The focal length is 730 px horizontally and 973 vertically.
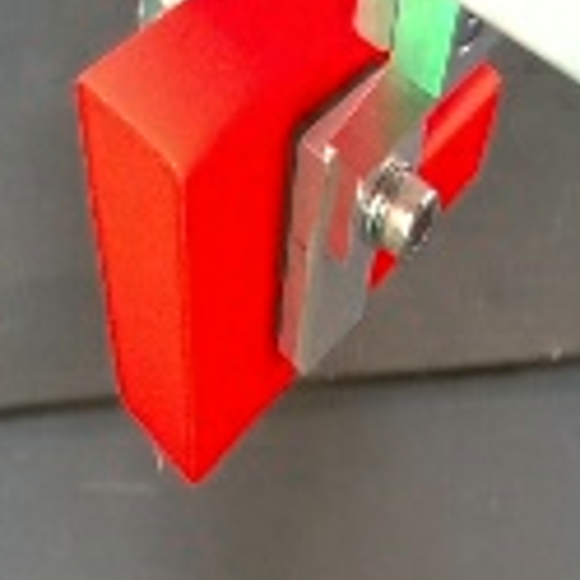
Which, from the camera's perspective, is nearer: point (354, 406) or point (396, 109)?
point (396, 109)

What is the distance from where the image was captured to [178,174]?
108 millimetres

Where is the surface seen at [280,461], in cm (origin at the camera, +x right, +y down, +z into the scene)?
(-0.4, 4.8, 26.9)

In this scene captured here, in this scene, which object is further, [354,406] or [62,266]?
[354,406]

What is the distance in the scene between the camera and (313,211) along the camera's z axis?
0.124 metres

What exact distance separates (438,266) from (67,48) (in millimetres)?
149

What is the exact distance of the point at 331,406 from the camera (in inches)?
11.20

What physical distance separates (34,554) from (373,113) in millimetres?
178

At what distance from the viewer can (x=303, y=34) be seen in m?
0.125

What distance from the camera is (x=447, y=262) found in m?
0.287

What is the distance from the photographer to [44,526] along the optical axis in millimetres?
245

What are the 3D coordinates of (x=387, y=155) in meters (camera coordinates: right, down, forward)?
(0.015, -0.016, 0.122)

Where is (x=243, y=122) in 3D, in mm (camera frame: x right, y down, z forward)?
(-7, -19, 114)

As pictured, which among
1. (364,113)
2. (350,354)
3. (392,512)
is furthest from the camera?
(350,354)

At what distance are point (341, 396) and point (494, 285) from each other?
0.067 meters

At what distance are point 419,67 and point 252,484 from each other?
16.3cm

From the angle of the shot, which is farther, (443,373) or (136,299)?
(443,373)

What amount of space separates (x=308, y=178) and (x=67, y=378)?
0.560 feet

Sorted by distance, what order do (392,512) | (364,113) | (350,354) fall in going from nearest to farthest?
(364,113)
(392,512)
(350,354)

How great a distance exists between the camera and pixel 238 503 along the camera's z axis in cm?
25.8

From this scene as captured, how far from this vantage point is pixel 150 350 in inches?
5.31

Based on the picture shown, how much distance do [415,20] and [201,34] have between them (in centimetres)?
3.4

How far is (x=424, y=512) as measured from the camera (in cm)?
26.3
